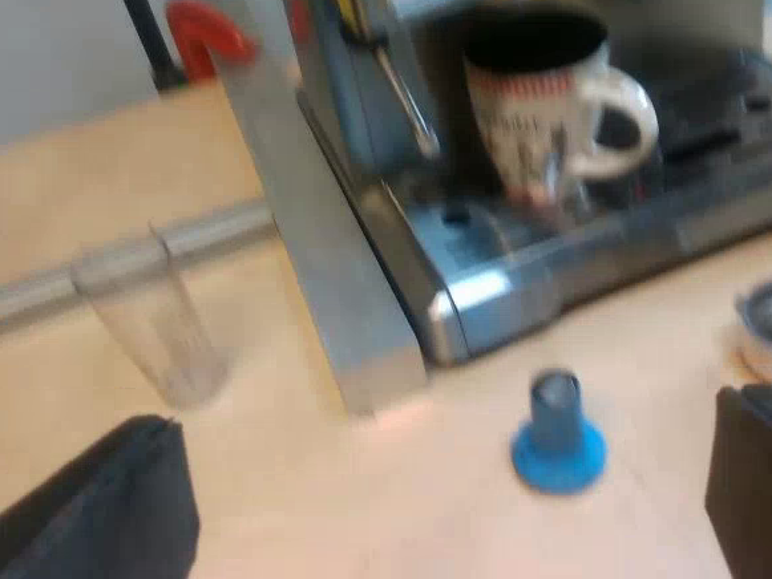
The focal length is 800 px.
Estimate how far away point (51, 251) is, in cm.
63.5
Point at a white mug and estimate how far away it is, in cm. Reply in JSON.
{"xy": [542, 81], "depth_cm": 42.8}
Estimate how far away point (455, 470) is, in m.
0.445
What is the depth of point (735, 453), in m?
0.106
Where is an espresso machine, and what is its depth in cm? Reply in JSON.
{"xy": [481, 268], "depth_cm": 47.5}
